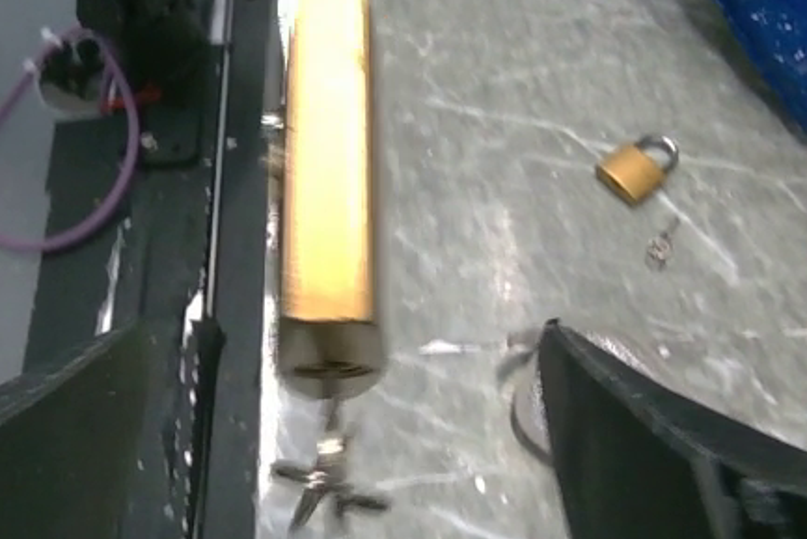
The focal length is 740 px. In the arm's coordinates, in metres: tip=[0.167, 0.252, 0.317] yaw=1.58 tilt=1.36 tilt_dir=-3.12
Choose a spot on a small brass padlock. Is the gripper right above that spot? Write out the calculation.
Small brass padlock: at (634, 174)
Spot straight below the gripper: (341, 344)
Offset right in the picture ≈ 0.163 m
Offset up in the picture ≈ 0.227 m
Picture right, in the arm's axes = (cos(yaw), sin(yaw)) = (cos(1.58), sin(1.58)) = (-0.009, 1.000)
Picture up, in the arm's axes = (-sin(yaw), cos(yaw)) = (-1.000, -0.009)
Move = offset right × picture right + offset up × picture up = 0.163 × (-0.009, 1.000) + 0.227 × (-1.000, -0.009) = (-0.228, 0.161) m
New position = tip + move = (0.167, 0.252) + (-0.228, 0.161) = (-0.061, 0.413) m
Distance to move = √((-0.228)² + 0.161²) = 0.279 m
Lined up (within 0.02 m)? 0.279 ≥ 0.02, so no
